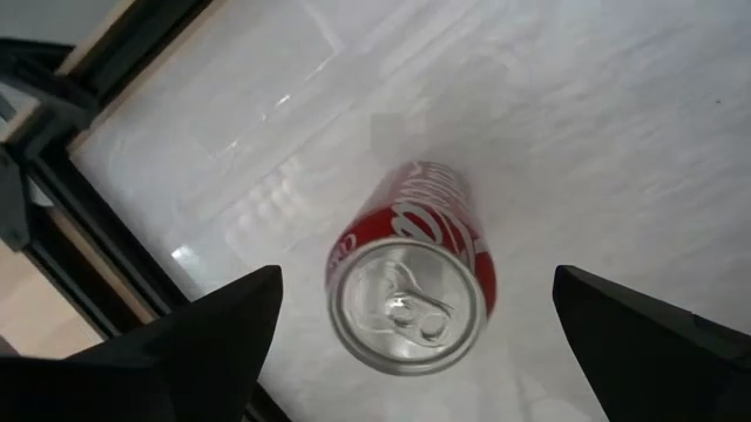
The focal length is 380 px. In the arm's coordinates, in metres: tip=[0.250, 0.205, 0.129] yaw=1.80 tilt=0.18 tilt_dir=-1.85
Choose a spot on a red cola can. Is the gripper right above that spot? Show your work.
Red cola can: at (411, 271)
Spot straight below the gripper: (416, 264)
Offset right in the picture ≈ -0.003 m
Offset up in the picture ≈ -0.002 m
Picture right, in the arm's axes = (cos(yaw), sin(yaw)) = (cos(1.80), sin(1.80)) = (-0.227, 0.974)
Picture up, in the arm's axes = (-sin(yaw), cos(yaw)) = (-0.974, -0.227)
Move = offset right · picture right + offset up · picture up = -0.003 · (-0.227, 0.974) + (-0.002) · (-0.974, -0.227) = (0.003, -0.002) m
Target = tip + move = (0.250, 0.205) + (0.003, -0.002) = (0.253, 0.203) m
Distance to move = √(0.003² + (-0.002)²) = 0.004 m
Lined up (within 0.02 m)? 0.004 < 0.02, so yes
